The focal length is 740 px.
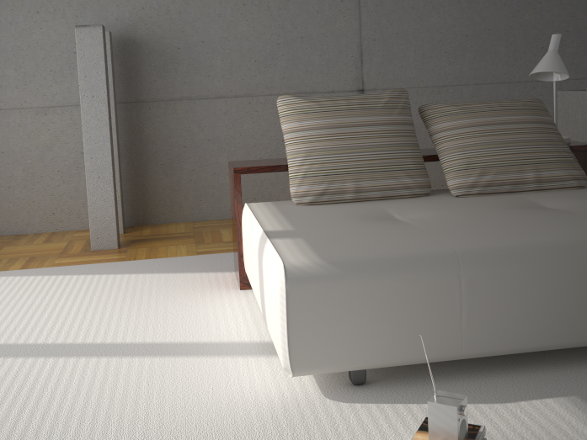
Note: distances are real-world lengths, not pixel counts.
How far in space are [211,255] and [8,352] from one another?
198 centimetres

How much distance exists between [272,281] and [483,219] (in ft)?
3.61

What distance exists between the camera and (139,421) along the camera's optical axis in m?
2.74

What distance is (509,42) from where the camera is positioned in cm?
685

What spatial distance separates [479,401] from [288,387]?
0.72 metres

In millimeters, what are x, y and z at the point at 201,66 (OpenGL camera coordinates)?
(-809, 1349, -6456)

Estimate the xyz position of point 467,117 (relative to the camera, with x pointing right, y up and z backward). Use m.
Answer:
(1.01, 0.59, -4.27)

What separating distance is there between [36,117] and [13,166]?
0.46 meters

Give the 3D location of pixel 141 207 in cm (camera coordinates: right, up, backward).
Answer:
(-134, 11, -659)

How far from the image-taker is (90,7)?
20.4 feet

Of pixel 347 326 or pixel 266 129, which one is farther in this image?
pixel 266 129

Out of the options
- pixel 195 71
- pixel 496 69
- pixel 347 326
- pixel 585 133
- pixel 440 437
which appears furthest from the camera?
pixel 496 69

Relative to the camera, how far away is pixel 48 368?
329cm

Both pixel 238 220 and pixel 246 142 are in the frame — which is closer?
pixel 238 220

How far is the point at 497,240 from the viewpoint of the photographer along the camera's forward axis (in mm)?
2988

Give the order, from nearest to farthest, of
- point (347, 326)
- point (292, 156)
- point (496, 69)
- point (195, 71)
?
1. point (347, 326)
2. point (292, 156)
3. point (195, 71)
4. point (496, 69)

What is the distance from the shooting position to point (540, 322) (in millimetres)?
2938

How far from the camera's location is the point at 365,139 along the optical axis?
4.10 metres

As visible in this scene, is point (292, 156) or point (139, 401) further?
point (292, 156)

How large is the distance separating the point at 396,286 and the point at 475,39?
460 centimetres

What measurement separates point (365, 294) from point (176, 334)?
1.22 metres

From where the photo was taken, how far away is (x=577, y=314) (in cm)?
296

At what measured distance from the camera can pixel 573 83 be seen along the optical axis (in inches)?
276
